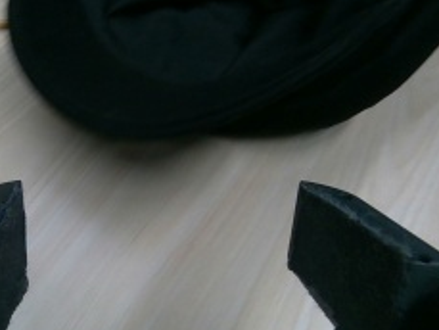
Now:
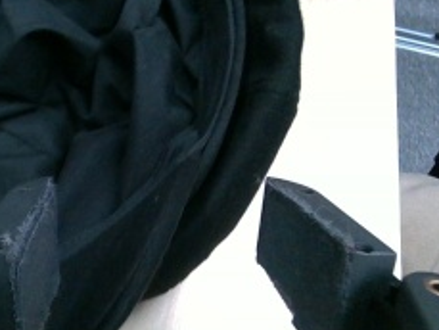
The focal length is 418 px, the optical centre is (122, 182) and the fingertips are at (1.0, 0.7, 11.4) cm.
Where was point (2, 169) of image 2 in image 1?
[207, 25]
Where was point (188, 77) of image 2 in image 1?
out of view
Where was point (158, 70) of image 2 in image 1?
out of view
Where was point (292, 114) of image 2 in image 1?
out of view
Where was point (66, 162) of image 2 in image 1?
[258, 29]
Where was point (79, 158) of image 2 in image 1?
[267, 31]
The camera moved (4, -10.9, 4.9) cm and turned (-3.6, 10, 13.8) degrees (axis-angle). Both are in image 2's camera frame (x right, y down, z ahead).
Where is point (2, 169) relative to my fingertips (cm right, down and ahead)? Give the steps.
Match in image 1: (207, 25)
Lens distortion: small
Corrected for the turn = (207, 25) rotated by (3.6, -10, -13.8) degrees = (91, -11)
Shift in y = -11 - 169 = -180 px
Pixels from centre = -11 - 182 = -193 px
Depth = (focal length · move down - pixels from centre · move ahead) / shift = (418 · (-10.9) - (-193) · 4.9) / (-180) = (-4556.2 - (-945.7)) / (-180) = -3610.5 / (-180) = 20.1 cm
Right of the camera = (x - centre x) · depth / focal length = (2 - 122) · 20.1 / 418 = -5.8 cm
Down from the camera = (y - centre y) · depth / focal length = (169 - 182) · 20.1 / 418 = -0.6 cm
Offset = (right, down, depth) - fingertips = (-5.8, -0.6, 20.1) - (1.0, 0.7, 11.4) = (-6.8, -1.3, 8.7) cm
Between the fingers? no
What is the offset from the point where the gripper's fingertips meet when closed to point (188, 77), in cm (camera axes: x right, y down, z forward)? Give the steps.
Match in image 1: out of view, so can't triangulate
Depth by eye ≈ 18.9 cm
Right of the camera = (x - centre x) · depth / focal length = (188 - 122) · 18.9 / 418 = 3.0 cm
Down from the camera = (y - centre y) · depth / focal length = (77 - 182) · 18.9 / 418 = -4.7 cm
Offset = (right, down, depth) - fingertips = (3.0, -4.7, 18.9) - (1.0, 0.7, 11.4) = (2.0, -5.4, 7.5) cm
Between the fingers? no
